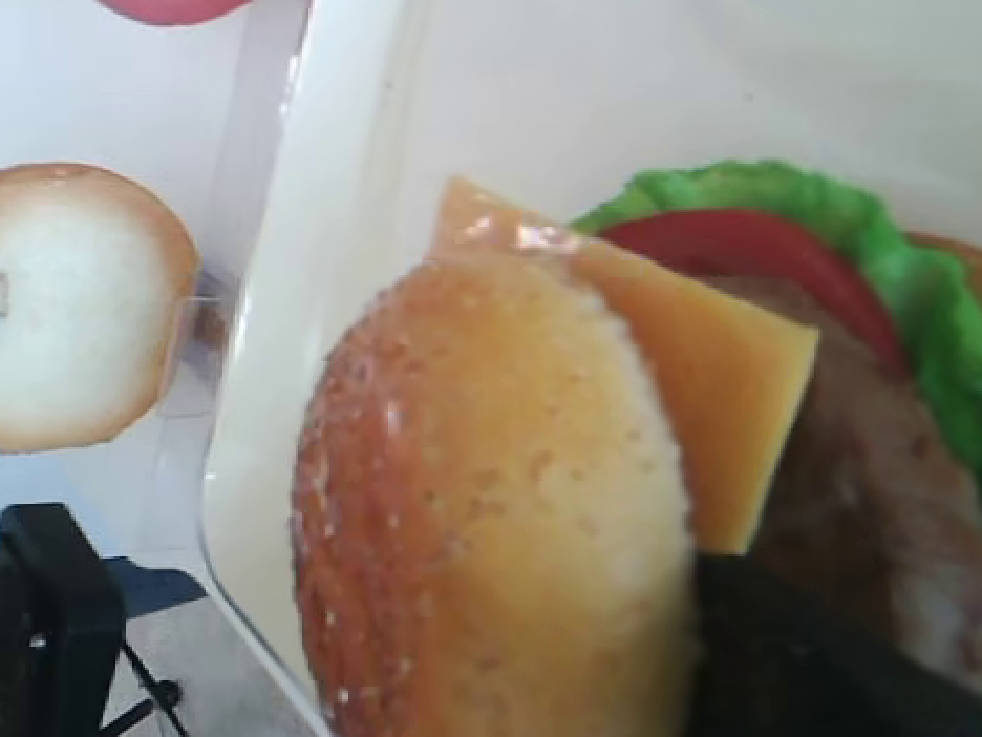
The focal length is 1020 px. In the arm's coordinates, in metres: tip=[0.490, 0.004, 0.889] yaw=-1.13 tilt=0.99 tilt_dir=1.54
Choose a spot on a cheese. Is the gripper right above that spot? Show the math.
Cheese: at (729, 362)
Going straight down, the gripper lands at: (781, 564)
Gap right in the image ≈ 0.027 m (as if seen from straight overhead; perspective puts the point's pixel left of the landing spot)
Gap up in the image ≈ 0.031 m
Image right, in the arm's axes = (cos(yaw), sin(yaw)) = (cos(-1.13), sin(-1.13)) = (0.427, -0.904)
Image up, in the arm's axes = (-sin(yaw), cos(yaw)) = (0.904, 0.427)
Move = gap right * image right + gap up * image up = 0.027 * (0.427, -0.904) + 0.031 * (0.904, 0.427) = (0.040, -0.011) m
Target = tip + move = (0.490, 0.004) + (0.040, -0.011) = (0.530, -0.007) m
Distance to move = sqrt(0.040^2 + (-0.011)^2) = 0.041 m
Lined up (within 0.02 m)? 0.041 >= 0.02, so no
